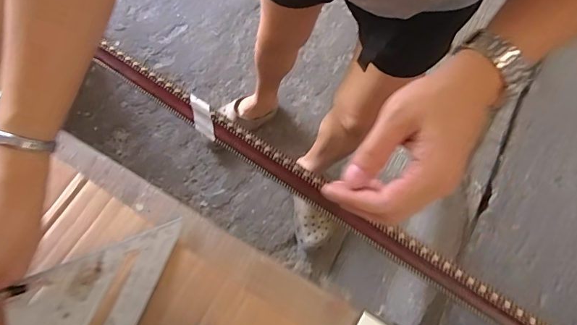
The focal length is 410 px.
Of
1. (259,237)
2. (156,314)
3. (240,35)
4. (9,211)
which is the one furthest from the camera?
(240,35)

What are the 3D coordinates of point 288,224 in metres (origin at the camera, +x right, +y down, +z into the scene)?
(-0.005, 0.168, 1.169)

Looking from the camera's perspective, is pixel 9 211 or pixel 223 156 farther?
pixel 223 156

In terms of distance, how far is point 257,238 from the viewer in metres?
1.154

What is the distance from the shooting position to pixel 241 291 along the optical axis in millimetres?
386

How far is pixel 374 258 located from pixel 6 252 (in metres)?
0.998

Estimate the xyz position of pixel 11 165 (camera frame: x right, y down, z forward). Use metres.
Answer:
(-0.209, 0.002, 0.295)

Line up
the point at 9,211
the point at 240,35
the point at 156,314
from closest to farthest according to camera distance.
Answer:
the point at 9,211 → the point at 156,314 → the point at 240,35

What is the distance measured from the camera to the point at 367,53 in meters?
0.603

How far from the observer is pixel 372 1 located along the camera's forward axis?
452 mm

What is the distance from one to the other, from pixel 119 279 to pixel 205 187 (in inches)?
32.21

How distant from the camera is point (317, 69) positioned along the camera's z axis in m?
1.311

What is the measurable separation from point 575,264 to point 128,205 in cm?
125.3

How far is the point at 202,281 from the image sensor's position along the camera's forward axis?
38.6 cm

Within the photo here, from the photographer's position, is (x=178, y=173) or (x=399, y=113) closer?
(x=399, y=113)

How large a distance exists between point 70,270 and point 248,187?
83.6cm

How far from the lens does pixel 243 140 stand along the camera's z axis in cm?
40.7

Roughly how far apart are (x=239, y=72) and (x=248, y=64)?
42 millimetres

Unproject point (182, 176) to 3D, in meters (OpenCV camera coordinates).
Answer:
(-0.310, 0.037, 1.172)

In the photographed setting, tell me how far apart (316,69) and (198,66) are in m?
0.383

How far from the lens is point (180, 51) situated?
51.21 inches

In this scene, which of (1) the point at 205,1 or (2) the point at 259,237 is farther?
(1) the point at 205,1

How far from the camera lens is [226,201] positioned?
46.07 inches
